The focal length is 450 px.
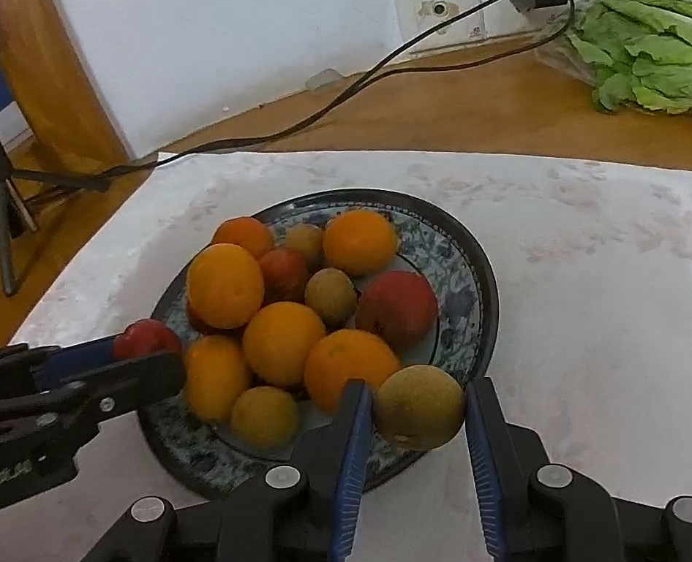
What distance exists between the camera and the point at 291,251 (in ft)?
0.700

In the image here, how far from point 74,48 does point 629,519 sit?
21.60 inches

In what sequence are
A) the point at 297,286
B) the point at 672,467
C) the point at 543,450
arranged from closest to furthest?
1. the point at 543,450
2. the point at 672,467
3. the point at 297,286

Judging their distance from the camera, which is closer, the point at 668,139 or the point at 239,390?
the point at 239,390

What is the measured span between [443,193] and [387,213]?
0.045 metres

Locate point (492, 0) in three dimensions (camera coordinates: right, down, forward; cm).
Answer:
(13.4, -27.9, 36.5)

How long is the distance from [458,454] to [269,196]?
224 mm

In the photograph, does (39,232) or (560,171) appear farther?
(39,232)

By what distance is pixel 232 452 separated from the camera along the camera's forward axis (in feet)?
0.571

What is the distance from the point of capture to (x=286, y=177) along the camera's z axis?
32.9 centimetres

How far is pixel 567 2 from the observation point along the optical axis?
33.8 centimetres

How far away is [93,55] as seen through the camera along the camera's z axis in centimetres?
38.7

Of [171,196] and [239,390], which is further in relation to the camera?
[171,196]

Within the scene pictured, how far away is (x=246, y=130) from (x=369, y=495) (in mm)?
367

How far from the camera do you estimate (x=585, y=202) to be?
22.0cm

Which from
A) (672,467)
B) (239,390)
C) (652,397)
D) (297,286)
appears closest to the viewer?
(672,467)

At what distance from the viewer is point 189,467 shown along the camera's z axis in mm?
166

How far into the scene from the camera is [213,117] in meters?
0.465

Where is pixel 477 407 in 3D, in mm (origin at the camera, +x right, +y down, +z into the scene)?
(31, 30, 101)

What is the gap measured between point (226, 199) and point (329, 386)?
217 millimetres

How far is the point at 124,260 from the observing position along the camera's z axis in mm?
315

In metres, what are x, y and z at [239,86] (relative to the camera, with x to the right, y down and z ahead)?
(-0.121, -0.207, 0.447)

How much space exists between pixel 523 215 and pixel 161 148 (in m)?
0.413
